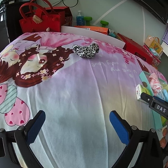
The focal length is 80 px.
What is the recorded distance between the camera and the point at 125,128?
67 millimetres

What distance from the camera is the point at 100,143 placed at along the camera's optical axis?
0.358ft

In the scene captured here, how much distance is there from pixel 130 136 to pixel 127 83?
0.195 meters

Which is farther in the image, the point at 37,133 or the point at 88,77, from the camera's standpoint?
the point at 88,77

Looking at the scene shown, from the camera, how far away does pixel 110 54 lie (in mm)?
311

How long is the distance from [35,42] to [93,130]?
351 mm

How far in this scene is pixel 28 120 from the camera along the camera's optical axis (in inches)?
4.11

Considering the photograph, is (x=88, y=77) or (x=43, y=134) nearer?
(x=43, y=134)

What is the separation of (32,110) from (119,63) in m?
0.317

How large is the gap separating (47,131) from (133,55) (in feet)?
1.773

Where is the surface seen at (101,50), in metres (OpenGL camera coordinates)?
(0.077, 0.145, -0.313)

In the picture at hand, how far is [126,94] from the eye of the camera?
0.631 ft

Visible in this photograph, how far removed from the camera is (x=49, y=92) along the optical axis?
0.483 ft

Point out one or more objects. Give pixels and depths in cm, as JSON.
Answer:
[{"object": "spotted scrunchie", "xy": [86, 50], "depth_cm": 22.3}]

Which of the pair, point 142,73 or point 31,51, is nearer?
point 31,51

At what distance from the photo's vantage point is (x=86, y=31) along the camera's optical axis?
0.389m

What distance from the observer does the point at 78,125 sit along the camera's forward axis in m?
0.123

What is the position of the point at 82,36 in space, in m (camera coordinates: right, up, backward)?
(-0.003, 0.258, -0.375)
